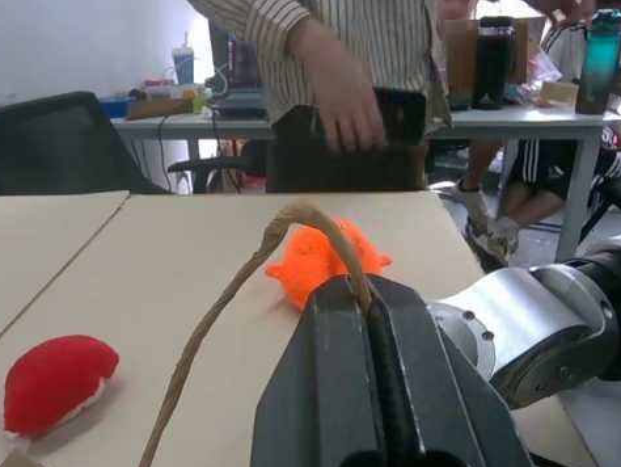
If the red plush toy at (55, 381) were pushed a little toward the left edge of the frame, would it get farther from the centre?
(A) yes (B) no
(A)
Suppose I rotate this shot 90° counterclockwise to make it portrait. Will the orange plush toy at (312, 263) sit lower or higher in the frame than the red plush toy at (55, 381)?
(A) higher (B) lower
(A)
